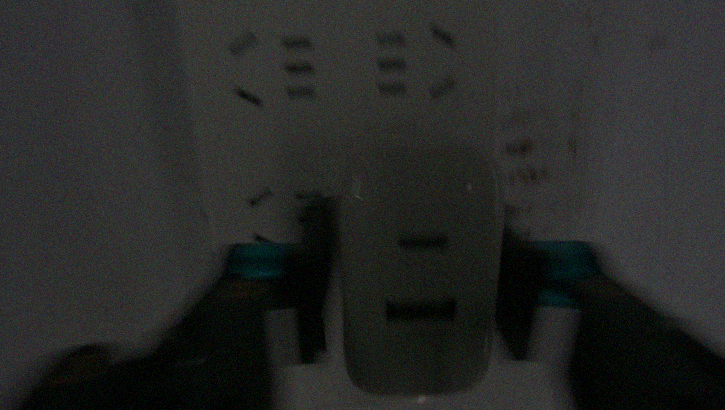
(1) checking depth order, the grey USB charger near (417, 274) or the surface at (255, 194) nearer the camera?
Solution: grey USB charger near (417, 274)
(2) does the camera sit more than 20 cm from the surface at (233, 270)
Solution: No.
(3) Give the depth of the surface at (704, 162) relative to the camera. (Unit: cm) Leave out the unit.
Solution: 14.6
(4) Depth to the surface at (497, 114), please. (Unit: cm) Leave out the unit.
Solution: 13.6
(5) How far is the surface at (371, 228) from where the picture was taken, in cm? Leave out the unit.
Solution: 7.6
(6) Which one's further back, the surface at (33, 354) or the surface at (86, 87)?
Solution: surface at (33, 354)
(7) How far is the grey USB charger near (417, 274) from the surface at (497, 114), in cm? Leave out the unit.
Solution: 8.4
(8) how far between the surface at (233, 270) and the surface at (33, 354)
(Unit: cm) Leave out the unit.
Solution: 14.0
